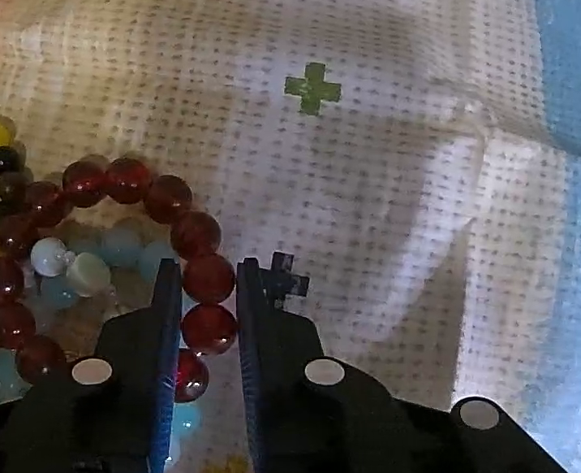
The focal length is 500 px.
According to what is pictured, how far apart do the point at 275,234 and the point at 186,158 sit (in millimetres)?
33

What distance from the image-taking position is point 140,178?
0.427 feet

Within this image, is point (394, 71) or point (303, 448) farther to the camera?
point (394, 71)

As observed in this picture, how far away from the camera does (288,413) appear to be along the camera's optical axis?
0.073 metres

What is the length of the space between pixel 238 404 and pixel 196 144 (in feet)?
0.241

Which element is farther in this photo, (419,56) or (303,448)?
(419,56)

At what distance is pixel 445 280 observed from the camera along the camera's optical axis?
0.444 feet

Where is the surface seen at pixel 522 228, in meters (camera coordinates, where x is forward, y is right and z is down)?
(0.139, 0.070, 0.000)

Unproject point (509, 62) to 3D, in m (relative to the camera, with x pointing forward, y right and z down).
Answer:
(0.156, 0.079, -0.057)

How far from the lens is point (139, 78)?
0.142 m

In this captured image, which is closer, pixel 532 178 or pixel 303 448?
pixel 303 448

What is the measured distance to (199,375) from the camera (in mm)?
113

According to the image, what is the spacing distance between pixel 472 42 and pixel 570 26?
5.4cm

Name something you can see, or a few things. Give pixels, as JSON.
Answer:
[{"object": "red bead bracelet", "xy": [105, 179]}]

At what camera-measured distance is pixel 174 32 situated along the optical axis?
0.473 ft

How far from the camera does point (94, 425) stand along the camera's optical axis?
0.065 metres

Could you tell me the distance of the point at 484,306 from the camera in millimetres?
135

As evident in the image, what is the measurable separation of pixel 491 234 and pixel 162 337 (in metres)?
0.098
